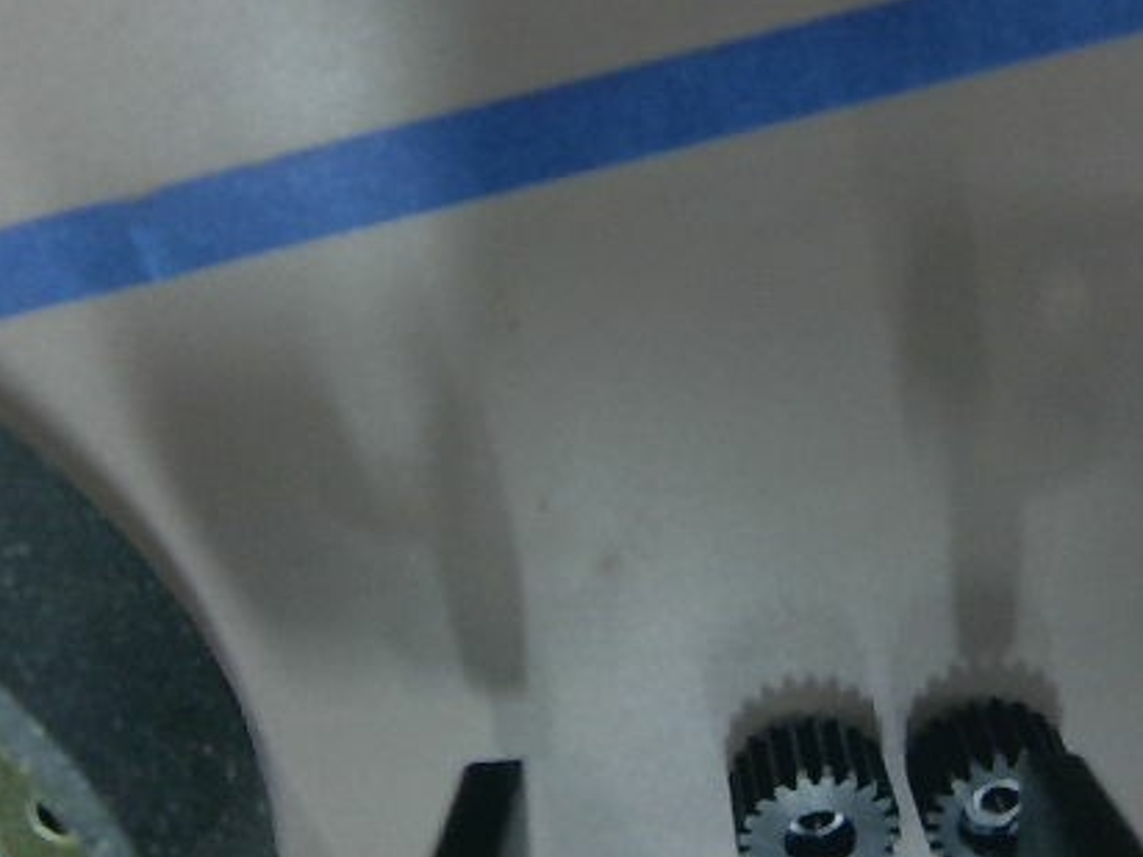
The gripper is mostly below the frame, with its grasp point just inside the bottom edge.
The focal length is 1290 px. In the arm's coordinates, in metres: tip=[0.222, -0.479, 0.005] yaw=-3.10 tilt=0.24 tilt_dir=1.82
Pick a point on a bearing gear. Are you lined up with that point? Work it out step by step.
Bearing gear: pixel (814, 805)
Going straight down, the gripper lands at: (765, 795)
Gap right in the image ≈ 0.007 m
Gap up in the image ≈ -0.001 m
Image right, in the arm's axes = (cos(yaw), sin(yaw)) = (cos(-3.10), sin(-3.10)) = (-0.999, -0.042)
Image up, in the arm's axes = (-sin(yaw), cos(yaw)) = (0.042, -0.999)
Move = gap right × image right + gap up × image up = 0.007 × (-0.999, -0.042) + (-0.001) × (0.042, -0.999) = (-0.007, 0.001) m
Goal = tip + move = (0.222, -0.479) + (-0.007, 0.001) = (0.215, -0.478) m
Length of the move = √((-0.007)² + 0.001²) = 0.007 m
Lined up (within 0.02 m)? 0.007 < 0.02, so yes
